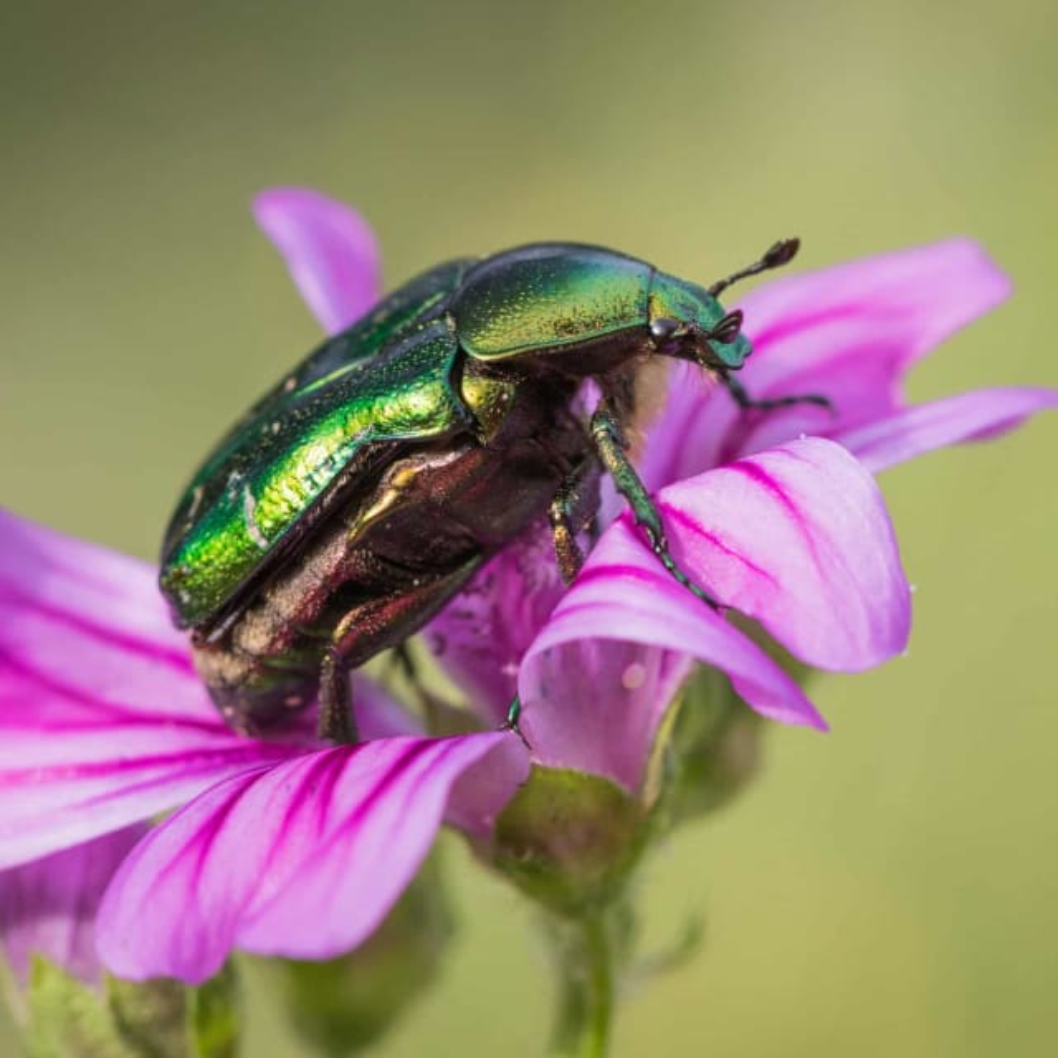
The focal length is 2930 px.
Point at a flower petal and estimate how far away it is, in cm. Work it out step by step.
Location: (285, 858)
Opposite edges: (100, 951), (509, 736)
Size in pixels = √((509 - 100)² + (951 - 736)²) = 462 px
Real size ≈ 1.1 cm
Depth = focal length · real size / size in pixels = 2930 · 1.1 / 462 = 7.0 cm
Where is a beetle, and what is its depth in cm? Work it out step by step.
Location: (428, 463)
Opposite edges: (195, 637), (795, 240)
Size in pixels = √((795 - 195)² + (637 - 240)²) = 719 px
Real size ≈ 1.8 cm
Depth = focal length · real size / size in pixels = 2930 · 1.8 / 719 = 7.3 cm
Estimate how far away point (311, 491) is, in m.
0.073
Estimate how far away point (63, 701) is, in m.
0.082
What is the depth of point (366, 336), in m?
0.077
